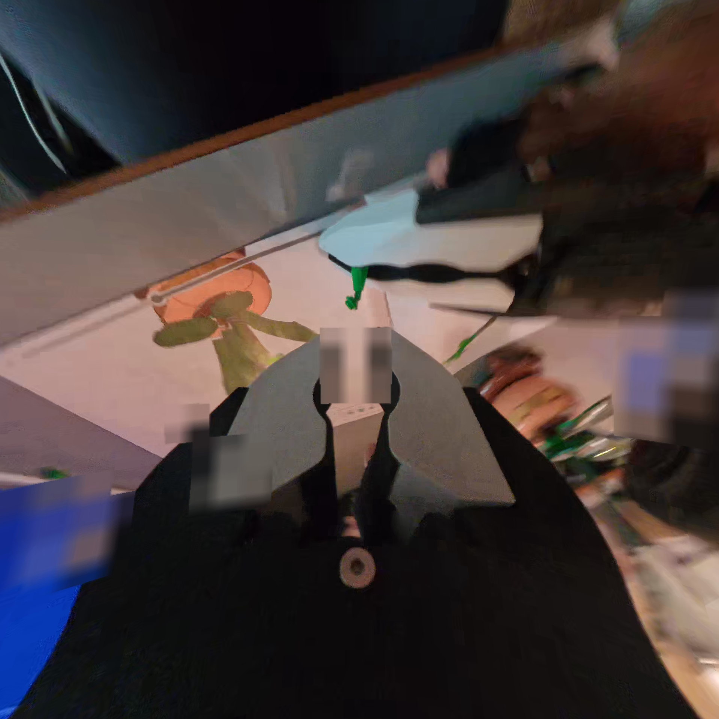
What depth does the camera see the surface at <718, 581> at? approx. 2623 millimetres
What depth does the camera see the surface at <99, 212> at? approx. 118 millimetres
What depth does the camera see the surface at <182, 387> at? approx. 189 millimetres
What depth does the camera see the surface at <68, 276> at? approx. 129 millimetres
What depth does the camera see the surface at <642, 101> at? approx. 98 millimetres
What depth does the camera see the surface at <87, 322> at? approx. 144 millimetres
